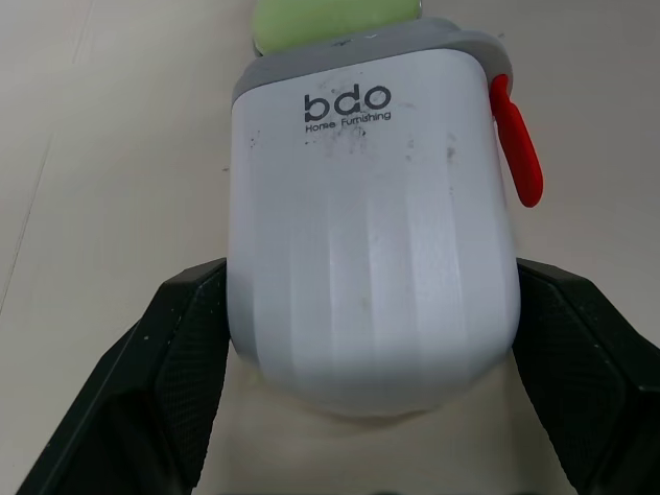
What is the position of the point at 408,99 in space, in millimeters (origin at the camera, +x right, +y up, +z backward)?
(16, 30, -83)

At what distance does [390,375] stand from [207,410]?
36 millimetres

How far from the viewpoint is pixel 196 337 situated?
0.073 metres

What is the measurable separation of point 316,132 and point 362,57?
2.0cm

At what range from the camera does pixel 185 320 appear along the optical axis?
70 mm

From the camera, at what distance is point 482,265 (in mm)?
72

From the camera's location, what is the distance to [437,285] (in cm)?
7.1

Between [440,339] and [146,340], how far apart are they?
0.155ft

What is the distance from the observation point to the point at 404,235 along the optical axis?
0.244 ft

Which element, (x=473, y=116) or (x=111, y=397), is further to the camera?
(x=473, y=116)

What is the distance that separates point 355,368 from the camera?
2.74 inches

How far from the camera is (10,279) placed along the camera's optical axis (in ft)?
0.534

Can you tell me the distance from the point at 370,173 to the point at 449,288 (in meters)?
0.026

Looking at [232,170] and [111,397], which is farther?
[232,170]

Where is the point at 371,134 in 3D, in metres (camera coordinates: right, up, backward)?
(0.008, 0.023, -0.082)

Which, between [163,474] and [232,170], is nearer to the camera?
[163,474]

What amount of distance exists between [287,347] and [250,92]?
59 millimetres

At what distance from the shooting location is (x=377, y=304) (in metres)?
0.071

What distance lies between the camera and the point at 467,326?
0.227 feet

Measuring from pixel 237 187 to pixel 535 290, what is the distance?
0.065 m

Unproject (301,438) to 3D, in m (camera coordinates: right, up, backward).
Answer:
(-0.006, -0.042, -0.090)
